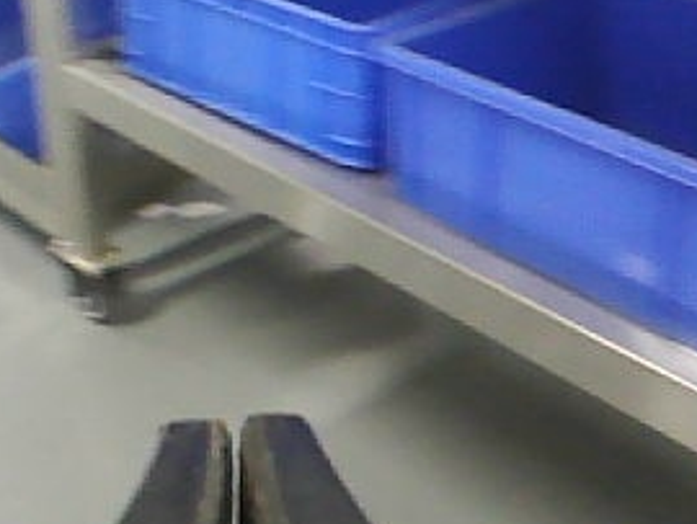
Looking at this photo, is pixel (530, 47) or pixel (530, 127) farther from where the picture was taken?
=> pixel (530, 47)
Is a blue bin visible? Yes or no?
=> yes
